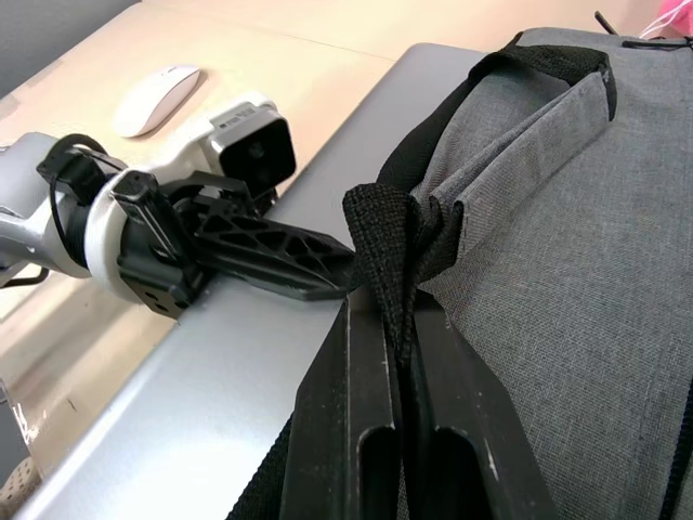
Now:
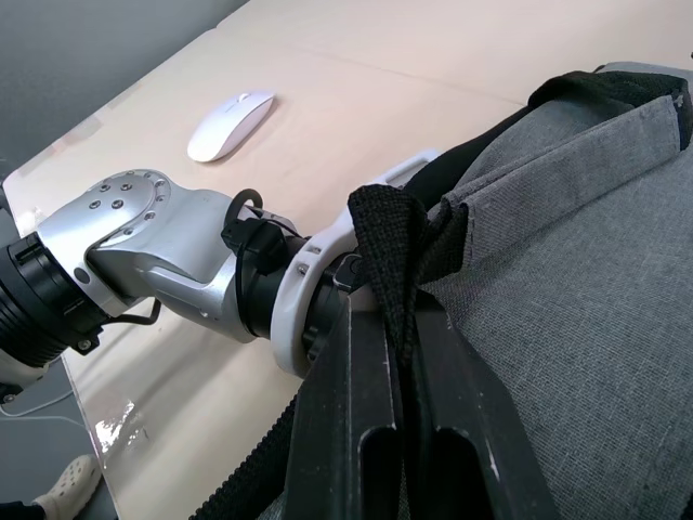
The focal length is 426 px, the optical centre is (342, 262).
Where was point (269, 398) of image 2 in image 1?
hidden
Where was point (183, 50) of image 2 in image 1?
[107, 23]
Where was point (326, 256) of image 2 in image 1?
moved
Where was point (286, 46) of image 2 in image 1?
[214, 17]
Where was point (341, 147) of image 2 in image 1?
hidden
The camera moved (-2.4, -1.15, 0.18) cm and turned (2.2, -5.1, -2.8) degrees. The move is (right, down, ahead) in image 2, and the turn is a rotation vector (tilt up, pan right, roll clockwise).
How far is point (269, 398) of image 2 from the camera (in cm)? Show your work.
In image 1: hidden, so can't triangulate
Depth by eye ~ 24.6 cm
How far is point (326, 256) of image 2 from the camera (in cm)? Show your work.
In image 1: it moved, so can't triangulate
Depth by eye ~ 16.8 cm
